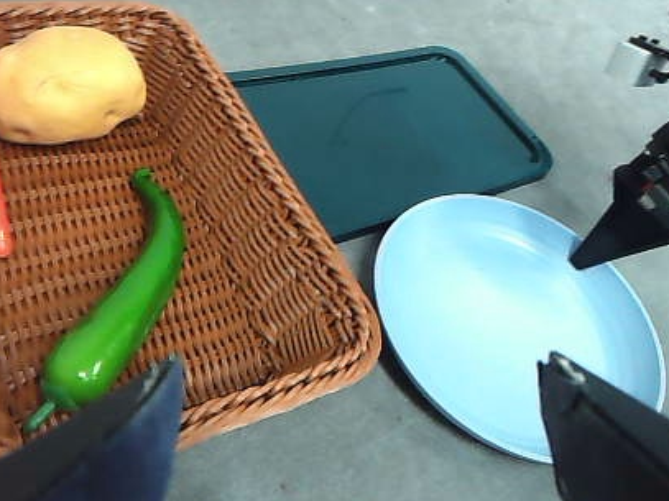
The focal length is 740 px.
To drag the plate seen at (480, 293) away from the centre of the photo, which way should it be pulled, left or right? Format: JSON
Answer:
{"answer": "right"}
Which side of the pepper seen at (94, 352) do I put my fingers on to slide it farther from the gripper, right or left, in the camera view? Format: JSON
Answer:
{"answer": "right"}
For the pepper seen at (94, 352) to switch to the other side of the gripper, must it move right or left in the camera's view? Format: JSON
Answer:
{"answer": "right"}
